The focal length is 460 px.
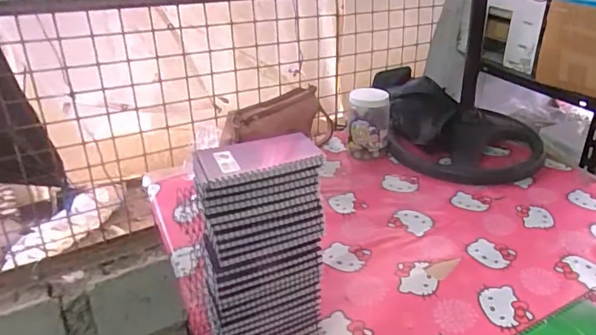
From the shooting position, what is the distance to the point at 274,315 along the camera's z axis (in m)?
0.626

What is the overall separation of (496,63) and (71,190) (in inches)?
42.17

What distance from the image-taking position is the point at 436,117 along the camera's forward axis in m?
1.113

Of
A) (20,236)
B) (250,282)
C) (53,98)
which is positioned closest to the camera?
(250,282)

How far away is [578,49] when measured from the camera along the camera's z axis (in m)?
0.979

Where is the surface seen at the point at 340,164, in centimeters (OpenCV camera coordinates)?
(10.5, -0.9, 110.4)

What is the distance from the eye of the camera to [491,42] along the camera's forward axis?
1228 millimetres

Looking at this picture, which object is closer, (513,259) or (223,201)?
(223,201)

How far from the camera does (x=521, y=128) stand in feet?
3.754

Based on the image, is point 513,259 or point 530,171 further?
point 530,171

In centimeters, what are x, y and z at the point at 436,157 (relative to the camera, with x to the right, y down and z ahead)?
(34.2, -2.6, 110.7)

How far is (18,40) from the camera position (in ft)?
3.006

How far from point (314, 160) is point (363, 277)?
1.055 feet

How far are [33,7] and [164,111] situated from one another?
1.010 ft

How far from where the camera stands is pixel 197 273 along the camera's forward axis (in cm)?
55.1

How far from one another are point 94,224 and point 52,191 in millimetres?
121

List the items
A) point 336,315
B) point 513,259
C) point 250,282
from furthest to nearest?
point 513,259 > point 336,315 > point 250,282

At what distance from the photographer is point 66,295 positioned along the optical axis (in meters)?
1.115

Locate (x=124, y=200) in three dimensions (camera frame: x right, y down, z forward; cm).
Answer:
(-37.7, 6.7, 112.0)

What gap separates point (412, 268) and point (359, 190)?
0.267 metres

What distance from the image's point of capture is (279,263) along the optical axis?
1.937ft

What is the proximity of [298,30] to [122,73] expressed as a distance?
1.322ft

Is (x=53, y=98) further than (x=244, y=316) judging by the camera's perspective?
Yes
